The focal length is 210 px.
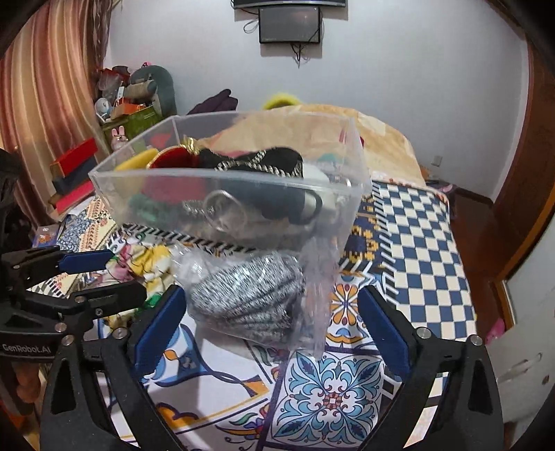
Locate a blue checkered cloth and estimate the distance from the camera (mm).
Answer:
(416,236), 178 mm

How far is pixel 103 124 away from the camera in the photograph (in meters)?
1.146

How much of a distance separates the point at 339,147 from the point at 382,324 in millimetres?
220

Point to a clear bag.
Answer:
[246, 298]

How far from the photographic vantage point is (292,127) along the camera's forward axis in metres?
0.241

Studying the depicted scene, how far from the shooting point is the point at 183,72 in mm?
1253

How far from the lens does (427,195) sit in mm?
222

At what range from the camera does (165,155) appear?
19.1cm

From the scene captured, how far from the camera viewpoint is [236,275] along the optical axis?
0.348 ft

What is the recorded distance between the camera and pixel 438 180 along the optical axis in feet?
3.541

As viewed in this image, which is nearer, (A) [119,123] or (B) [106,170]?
(B) [106,170]

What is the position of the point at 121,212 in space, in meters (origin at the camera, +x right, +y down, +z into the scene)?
(-0.166, -0.020, 0.196)

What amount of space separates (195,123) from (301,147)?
0.152 meters

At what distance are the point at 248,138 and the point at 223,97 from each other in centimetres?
80.4

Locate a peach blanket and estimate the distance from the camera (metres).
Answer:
(381, 138), 0.634 metres

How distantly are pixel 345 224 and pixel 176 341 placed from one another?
13.8cm

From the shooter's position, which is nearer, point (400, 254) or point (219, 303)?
point (219, 303)

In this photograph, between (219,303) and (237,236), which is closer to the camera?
(219,303)

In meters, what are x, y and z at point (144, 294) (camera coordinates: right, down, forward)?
(-0.084, 0.042, 0.119)

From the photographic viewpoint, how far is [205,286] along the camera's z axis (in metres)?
0.106
